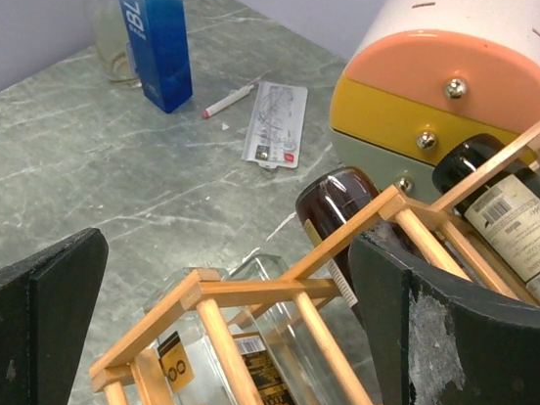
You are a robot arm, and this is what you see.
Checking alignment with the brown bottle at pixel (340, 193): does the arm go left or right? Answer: right
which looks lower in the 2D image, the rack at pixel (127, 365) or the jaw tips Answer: the rack at pixel (127, 365)
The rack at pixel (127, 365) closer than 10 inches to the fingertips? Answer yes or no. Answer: yes
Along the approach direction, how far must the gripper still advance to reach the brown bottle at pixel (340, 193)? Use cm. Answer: 14.7 centimeters
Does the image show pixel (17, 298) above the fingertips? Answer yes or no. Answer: no
